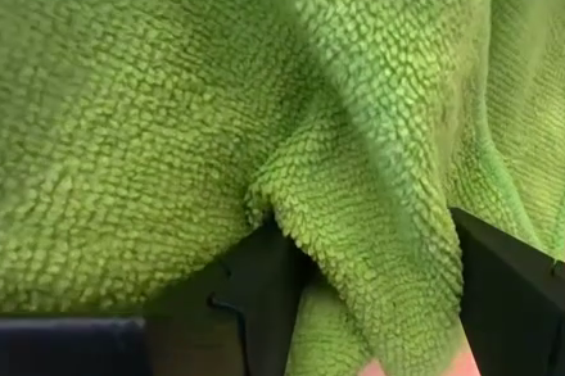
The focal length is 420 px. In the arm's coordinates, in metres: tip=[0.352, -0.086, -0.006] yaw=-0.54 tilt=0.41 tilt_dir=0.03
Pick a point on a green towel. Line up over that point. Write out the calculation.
Green towel: at (357, 198)
Where the gripper would land: (379, 228)
Gap right in the image ≈ -0.012 m
Gap up in the image ≈ 0.013 m
Image right, in the arm's axes = (cos(yaw), sin(yaw)) = (cos(-0.54), sin(-0.54)) = (0.858, -0.514)
Image up, in the arm's axes = (-sin(yaw), cos(yaw)) = (0.514, 0.858)
Move = gap right * image right + gap up * image up = -0.012 * (0.858, -0.514) + 0.013 * (0.514, 0.858) = (-0.004, 0.017) m
Target = tip + move = (0.352, -0.086) + (-0.004, 0.017) = (0.348, -0.069) m
Distance to move = sqrt((-0.004)^2 + 0.017^2) = 0.017 m
Lined up to begin with (within 0.02 m)? 0.017 < 0.02, so yes
